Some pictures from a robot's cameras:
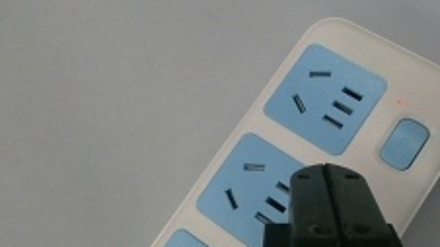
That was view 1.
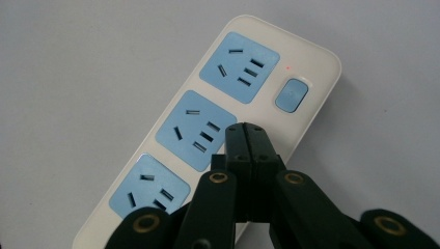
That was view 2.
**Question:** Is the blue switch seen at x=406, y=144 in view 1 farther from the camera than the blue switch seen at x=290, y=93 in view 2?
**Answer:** Yes.

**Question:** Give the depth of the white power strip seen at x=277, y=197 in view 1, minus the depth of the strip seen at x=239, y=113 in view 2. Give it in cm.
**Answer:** 2.9 cm.

